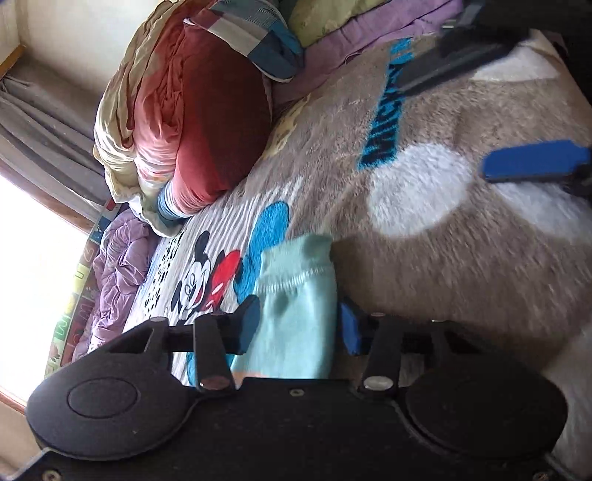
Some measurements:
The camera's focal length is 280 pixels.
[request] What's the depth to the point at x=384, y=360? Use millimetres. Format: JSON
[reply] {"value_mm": 69}
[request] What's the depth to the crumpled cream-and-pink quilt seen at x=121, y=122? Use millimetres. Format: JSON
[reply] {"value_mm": 454}
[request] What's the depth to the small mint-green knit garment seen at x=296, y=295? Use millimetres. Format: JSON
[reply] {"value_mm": 165}
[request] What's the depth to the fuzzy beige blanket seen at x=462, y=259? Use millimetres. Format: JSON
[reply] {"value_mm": 108}
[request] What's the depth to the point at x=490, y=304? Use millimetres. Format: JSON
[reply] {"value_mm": 87}
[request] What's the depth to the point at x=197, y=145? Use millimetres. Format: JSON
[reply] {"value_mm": 445}
